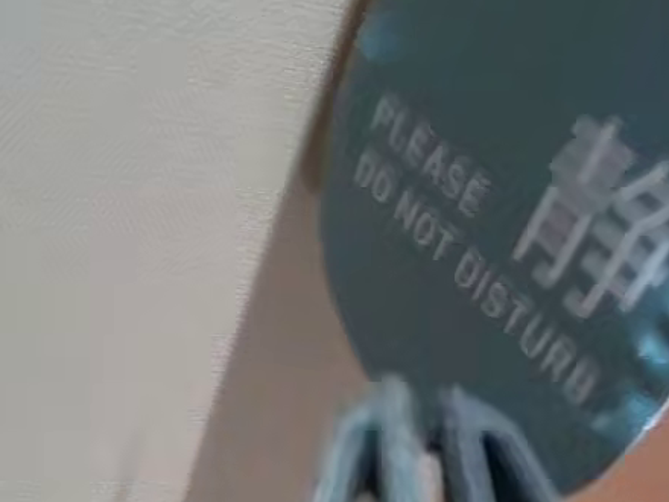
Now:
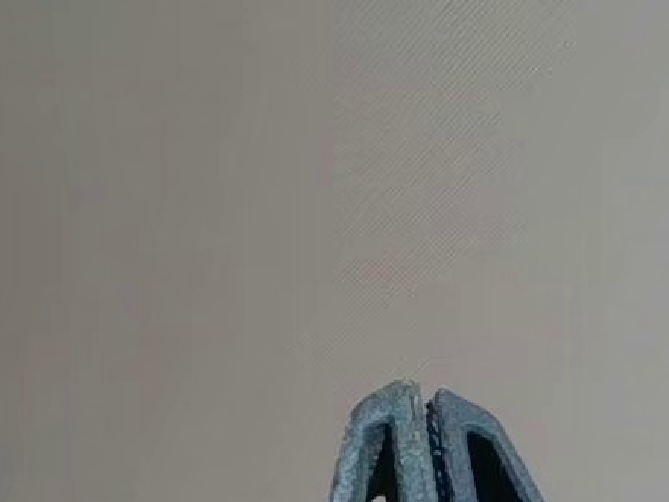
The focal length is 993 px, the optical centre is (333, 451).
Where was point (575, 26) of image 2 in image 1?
out of view
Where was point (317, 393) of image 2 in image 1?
out of view
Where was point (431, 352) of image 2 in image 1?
out of view
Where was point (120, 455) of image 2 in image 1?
out of view
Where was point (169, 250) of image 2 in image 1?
out of view
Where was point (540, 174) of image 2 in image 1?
out of view
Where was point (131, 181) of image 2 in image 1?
out of view
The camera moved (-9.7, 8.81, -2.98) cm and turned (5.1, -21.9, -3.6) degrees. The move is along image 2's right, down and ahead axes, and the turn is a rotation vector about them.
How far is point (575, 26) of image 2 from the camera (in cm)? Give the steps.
Match in image 1: out of view, so can't triangulate
Estimated depth ≈ 27.5 cm
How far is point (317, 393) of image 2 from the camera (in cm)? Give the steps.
Match in image 1: out of view, so can't triangulate
Estimated depth ≈ 35.7 cm
